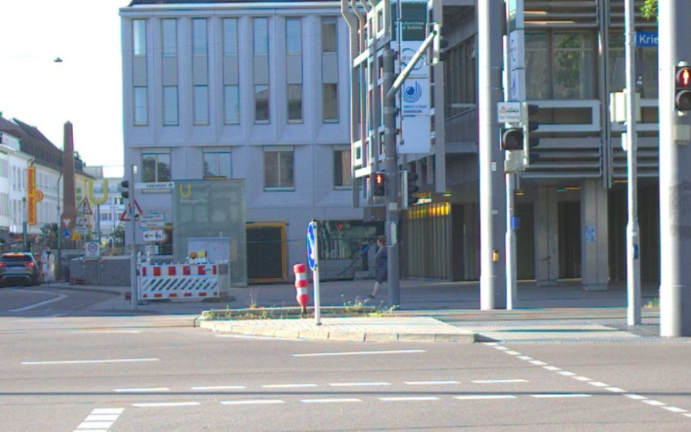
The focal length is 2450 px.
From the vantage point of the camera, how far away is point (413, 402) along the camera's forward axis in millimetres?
20794

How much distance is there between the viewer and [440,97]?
66.9 m

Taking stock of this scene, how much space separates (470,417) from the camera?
1924 cm

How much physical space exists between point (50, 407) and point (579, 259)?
54.8 metres

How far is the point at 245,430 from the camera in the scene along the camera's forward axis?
18.3m

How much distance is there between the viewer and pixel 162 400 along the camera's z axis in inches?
833

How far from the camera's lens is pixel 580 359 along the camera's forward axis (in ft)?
84.7

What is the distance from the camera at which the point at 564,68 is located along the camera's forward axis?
72.4 m

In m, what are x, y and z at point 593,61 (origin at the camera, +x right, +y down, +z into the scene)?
(7.35, -4.56, 72.43)

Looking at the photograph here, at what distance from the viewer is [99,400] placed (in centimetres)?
2127

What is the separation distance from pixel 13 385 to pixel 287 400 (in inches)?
136

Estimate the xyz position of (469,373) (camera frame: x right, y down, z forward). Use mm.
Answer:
(1237, 1558, 24324)

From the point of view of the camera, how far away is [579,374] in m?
24.0

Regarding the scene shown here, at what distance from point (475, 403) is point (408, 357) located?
19.5ft

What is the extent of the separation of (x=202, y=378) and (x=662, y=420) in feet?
20.0

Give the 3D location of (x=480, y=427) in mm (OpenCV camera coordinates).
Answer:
(1007, 1574, 18318)
